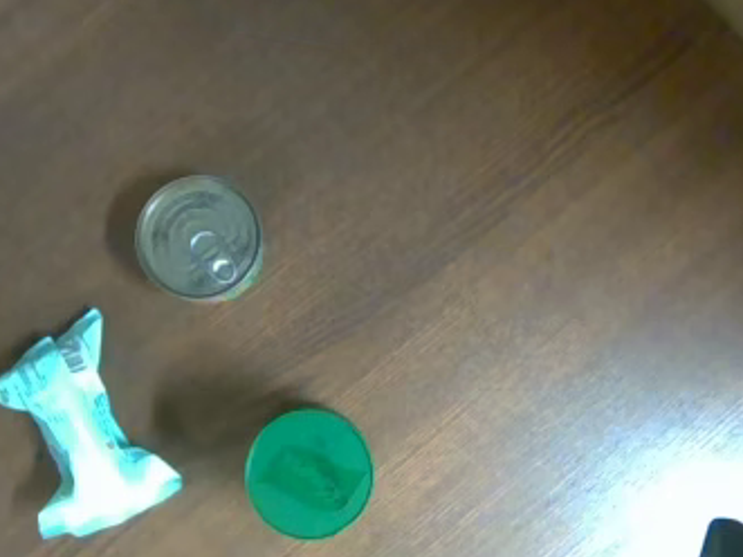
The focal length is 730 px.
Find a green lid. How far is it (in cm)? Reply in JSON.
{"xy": [313, 468], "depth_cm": 37.0}
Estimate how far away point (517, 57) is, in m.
0.490
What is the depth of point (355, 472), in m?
0.370
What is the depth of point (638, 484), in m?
0.453
